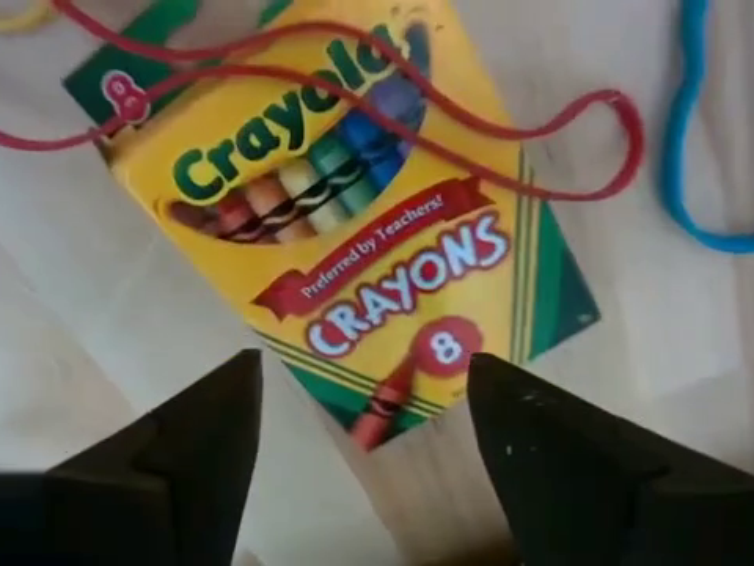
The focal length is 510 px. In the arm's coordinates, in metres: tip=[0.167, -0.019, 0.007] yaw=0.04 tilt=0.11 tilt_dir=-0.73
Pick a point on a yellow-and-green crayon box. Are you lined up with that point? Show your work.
Yellow-and-green crayon box: pixel (343, 236)
Spot straight below the gripper: (360, 339)
Error right in the image ≈ -0.005 m
Error up in the image ≈ 0.026 m
Image right, in the arm's axes = (cos(yaw), sin(yaw)) = (cos(0.04), sin(0.04)) = (0.999, 0.040)
Image up, in the arm's axes = (-sin(yaw), cos(yaw)) = (-0.040, 0.999)
Move = error right × image right + error up × image up = -0.005 × (0.999, 0.040) + 0.026 × (-0.040, 0.999) = (-0.006, 0.026) m
New position = tip + move = (0.167, -0.019) + (-0.006, 0.026) = (0.161, 0.007) m
Length of the move = √((-0.006)² + 0.026²) = 0.027 m
Lined up (within 0.02 m)? 0.027 ≥ 0.02, so no
